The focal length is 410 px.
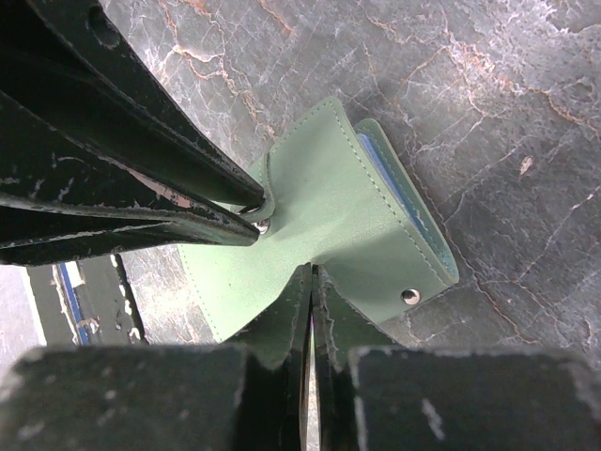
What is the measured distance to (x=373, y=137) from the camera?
0.510 ft

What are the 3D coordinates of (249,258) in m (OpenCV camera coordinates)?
(-0.020, 0.013, 0.165)

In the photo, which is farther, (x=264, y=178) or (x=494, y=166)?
(x=264, y=178)

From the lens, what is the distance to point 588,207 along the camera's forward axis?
0.118 meters

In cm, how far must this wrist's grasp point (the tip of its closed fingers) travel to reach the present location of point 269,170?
4.4

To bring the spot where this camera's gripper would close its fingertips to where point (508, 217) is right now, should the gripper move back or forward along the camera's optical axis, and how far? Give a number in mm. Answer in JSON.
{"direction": "back", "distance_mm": 18}

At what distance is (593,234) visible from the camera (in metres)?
0.118

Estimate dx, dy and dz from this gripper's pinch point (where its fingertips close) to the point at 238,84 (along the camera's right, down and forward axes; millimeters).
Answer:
(-35, -86, 50)

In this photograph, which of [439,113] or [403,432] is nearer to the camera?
[403,432]

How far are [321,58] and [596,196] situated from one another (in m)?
0.115

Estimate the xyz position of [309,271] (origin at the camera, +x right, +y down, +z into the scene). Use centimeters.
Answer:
(0.3, 1.5, 13.6)

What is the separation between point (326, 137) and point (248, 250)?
0.182ft

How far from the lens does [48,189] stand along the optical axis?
0.270 feet

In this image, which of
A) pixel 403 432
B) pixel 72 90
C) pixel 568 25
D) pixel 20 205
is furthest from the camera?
pixel 568 25

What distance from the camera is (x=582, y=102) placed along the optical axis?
0.388 feet

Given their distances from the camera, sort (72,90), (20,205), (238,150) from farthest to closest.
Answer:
(238,150)
(72,90)
(20,205)

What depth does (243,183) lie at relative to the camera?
0.472ft

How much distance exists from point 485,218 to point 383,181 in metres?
0.038

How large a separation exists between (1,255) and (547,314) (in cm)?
16.3

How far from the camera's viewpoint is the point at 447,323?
0.472ft

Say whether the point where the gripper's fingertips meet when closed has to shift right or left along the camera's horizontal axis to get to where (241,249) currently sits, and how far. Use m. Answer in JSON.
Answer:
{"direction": "left", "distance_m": 0.028}

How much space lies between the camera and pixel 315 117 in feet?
0.485

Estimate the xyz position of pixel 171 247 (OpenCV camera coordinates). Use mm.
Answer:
(-73, 13, 233)

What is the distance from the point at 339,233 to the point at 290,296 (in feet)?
0.125

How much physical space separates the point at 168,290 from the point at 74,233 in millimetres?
126

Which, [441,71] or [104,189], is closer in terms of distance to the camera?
[104,189]

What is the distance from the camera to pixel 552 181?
0.405 feet
